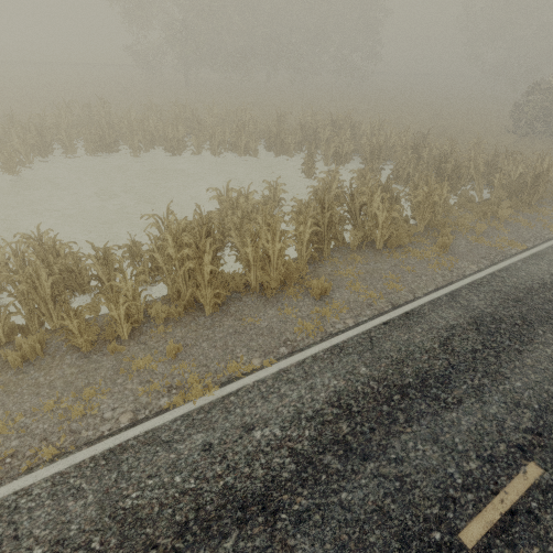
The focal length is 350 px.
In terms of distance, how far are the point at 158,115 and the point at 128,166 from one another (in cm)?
456

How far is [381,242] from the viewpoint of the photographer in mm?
10459

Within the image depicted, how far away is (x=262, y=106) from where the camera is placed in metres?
27.5

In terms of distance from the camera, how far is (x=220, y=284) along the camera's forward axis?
805 centimetres

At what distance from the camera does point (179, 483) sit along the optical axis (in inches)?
192

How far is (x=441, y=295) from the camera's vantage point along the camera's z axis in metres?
8.46

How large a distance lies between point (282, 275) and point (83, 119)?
18.5 metres

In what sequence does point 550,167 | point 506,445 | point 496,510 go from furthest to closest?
point 550,167 > point 506,445 > point 496,510

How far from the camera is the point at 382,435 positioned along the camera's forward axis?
211 inches

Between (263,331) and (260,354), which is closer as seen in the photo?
(260,354)

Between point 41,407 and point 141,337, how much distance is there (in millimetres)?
1939

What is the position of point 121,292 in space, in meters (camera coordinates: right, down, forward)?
(-2.92, 0.30, 6.97)

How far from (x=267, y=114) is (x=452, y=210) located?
17.0 metres

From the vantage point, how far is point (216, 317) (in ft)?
26.1

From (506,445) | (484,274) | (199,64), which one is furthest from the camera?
(199,64)

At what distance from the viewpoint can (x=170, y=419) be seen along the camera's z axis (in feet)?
18.8

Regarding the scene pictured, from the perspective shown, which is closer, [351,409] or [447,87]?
[351,409]

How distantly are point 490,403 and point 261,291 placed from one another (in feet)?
17.4

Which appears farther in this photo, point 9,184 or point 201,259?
point 9,184

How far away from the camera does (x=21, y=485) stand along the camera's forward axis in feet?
16.3
